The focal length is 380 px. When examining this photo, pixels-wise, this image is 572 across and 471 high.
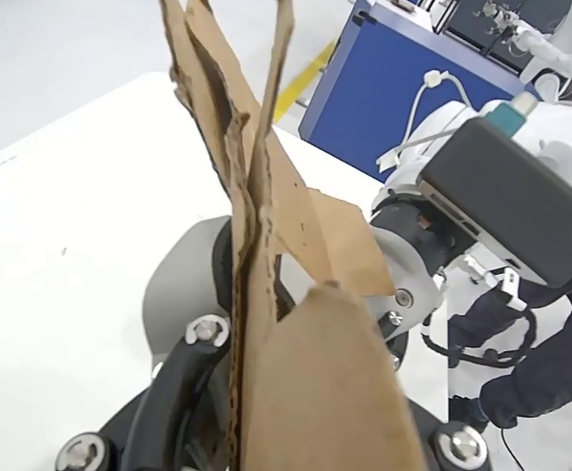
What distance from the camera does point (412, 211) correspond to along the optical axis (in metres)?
0.246

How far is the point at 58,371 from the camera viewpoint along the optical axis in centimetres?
29.5

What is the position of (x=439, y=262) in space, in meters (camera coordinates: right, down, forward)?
(0.100, 0.018, 0.244)

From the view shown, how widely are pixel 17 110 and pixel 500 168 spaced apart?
1.769 metres

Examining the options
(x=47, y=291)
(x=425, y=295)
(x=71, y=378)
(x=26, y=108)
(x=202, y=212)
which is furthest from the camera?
(x=26, y=108)

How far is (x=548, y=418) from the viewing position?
1353 millimetres

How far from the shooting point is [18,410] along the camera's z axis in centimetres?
26.6

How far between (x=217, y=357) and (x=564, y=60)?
258.5 cm

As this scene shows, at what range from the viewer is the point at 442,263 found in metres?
0.246

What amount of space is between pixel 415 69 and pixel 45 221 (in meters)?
1.014

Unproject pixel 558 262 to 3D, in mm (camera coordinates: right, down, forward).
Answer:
(100, 10, 136)

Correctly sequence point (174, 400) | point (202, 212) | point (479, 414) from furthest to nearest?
point (479, 414), point (202, 212), point (174, 400)

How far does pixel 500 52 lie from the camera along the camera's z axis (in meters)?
4.691

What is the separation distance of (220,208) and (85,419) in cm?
29.1

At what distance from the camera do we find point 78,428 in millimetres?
273

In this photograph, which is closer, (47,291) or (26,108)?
(47,291)

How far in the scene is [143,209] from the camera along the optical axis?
44.8cm

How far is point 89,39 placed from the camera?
6.434 feet

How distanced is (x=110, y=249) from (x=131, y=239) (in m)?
0.026

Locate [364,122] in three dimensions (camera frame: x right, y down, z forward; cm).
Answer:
(24.5, -35.2, 119.6)

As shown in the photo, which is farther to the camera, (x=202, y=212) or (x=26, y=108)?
(x=26, y=108)

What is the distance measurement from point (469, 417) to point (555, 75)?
198.0cm

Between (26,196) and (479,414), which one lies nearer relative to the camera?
(26,196)
